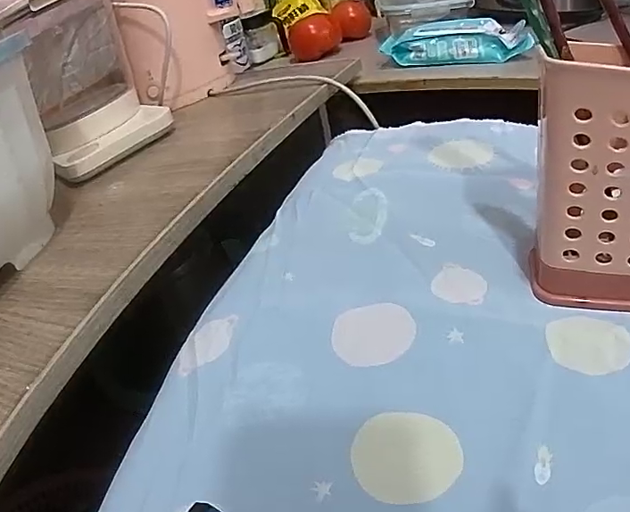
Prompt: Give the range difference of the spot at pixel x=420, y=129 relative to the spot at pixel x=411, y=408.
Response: About 28.9 cm.

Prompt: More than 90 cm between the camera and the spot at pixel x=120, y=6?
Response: No.

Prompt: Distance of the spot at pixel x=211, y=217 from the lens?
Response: About 50.1 cm.

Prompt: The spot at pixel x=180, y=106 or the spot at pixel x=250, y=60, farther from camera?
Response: The spot at pixel x=250, y=60.

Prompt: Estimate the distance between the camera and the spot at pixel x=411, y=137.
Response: About 53.6 cm.

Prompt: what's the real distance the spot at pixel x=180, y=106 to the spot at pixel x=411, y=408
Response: About 55.5 cm.

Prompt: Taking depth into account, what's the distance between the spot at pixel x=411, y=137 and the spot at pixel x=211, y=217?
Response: About 20.9 cm.

